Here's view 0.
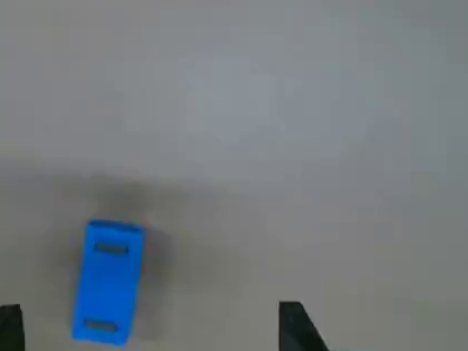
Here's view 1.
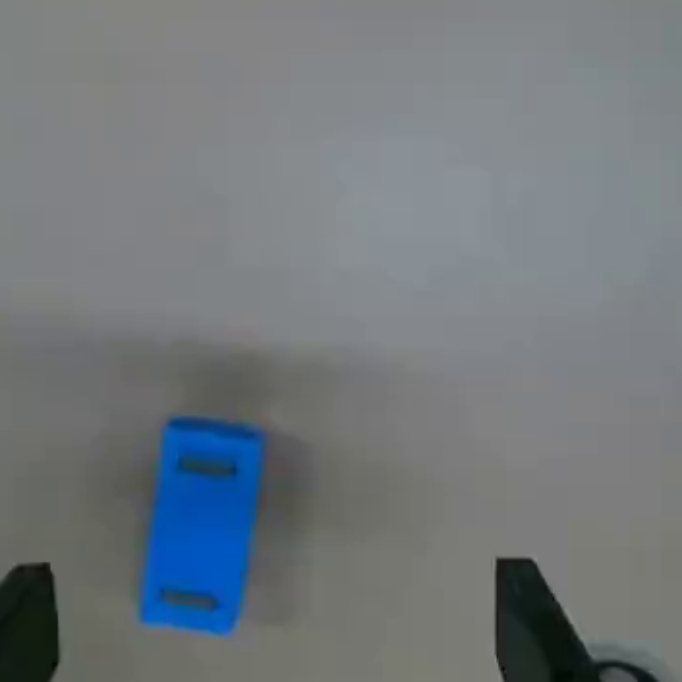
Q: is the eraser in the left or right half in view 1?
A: left
